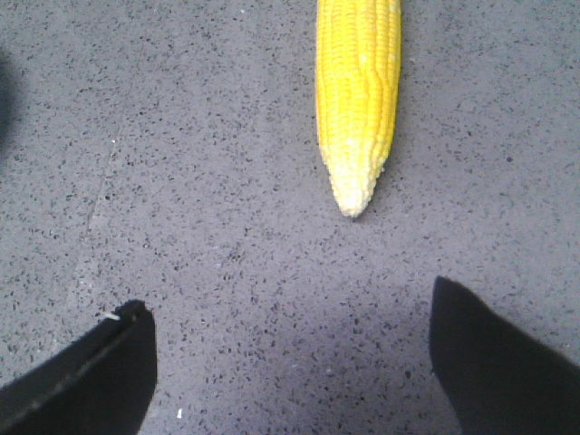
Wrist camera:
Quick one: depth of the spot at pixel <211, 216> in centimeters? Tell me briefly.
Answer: Roughly 25.1 cm.
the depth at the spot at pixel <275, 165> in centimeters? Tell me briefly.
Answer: Estimated at 26.5 cm.
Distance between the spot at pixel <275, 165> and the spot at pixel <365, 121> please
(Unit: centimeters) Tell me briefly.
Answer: Estimated: 6.2 cm.
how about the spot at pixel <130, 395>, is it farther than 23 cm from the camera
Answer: no
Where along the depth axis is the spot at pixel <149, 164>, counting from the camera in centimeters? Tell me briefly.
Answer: Maybe 26.7 cm.
